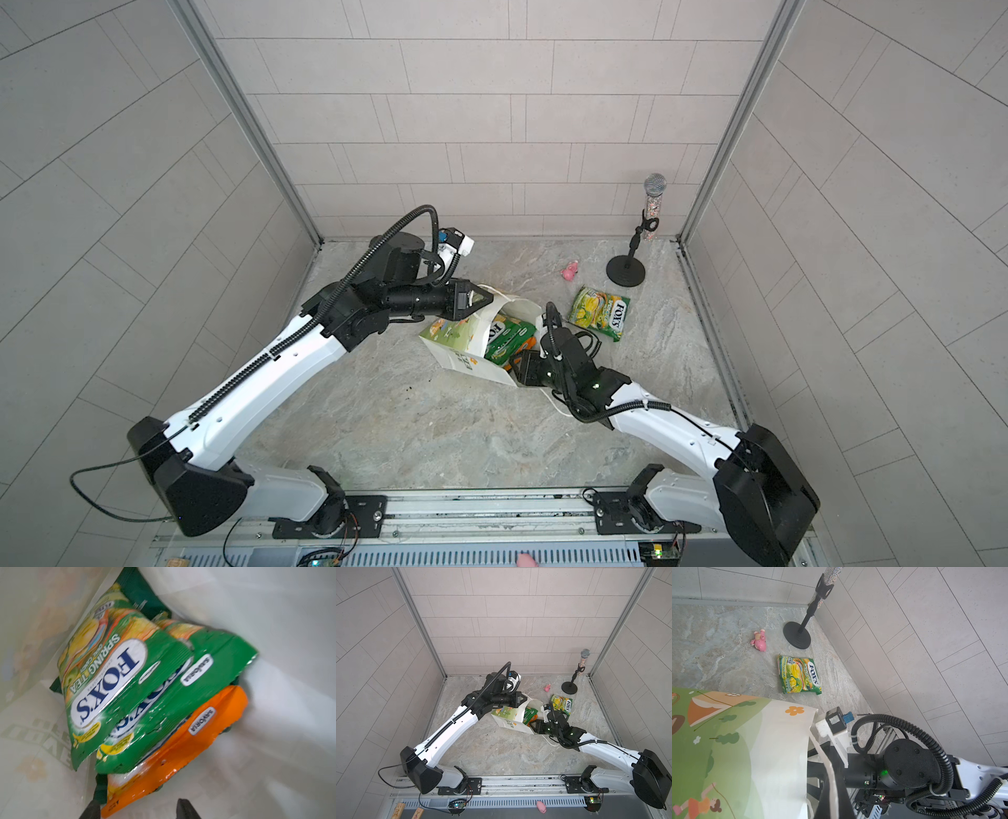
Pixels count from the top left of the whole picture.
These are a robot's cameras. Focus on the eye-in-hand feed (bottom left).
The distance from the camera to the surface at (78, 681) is 170 mm.
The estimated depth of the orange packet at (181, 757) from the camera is 142 mm.
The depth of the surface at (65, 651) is 212 mm.
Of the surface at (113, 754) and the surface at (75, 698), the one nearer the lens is the surface at (113, 754).
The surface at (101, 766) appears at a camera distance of 142 mm.
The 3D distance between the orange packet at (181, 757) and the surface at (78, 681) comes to 122 mm.
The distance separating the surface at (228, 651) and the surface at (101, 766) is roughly 131 mm.
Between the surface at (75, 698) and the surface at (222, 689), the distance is 133 mm.
